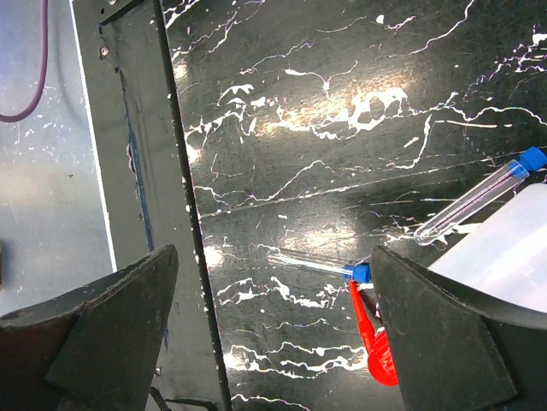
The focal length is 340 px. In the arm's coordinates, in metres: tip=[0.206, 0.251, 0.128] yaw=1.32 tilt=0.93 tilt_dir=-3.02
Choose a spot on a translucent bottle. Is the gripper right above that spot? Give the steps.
Translucent bottle: at (514, 173)
Where the gripper would land: (345, 230)
Gap right in the picture ≈ 0.106 m
Gap up in the picture ≈ 0.038 m
Picture right, in the arm's axes = (cos(yaw), sin(yaw)) = (cos(1.32), sin(1.32)) = (0.248, 0.969)
Picture up, in the arm's axes = (-sin(yaw), cos(yaw)) = (-0.969, 0.248)
Move = gap right × picture right + gap up × picture up = 0.106 × (0.248, 0.969) + 0.038 × (-0.969, 0.248) = (-0.011, 0.112) m
New position = tip + move = (0.206, 0.251) + (-0.011, 0.112) = (0.195, 0.363) m
Distance to move = √((-0.011)² + 0.112²) = 0.113 m
Lined up (within 0.02 m)? 0.113 ≥ 0.02, so no
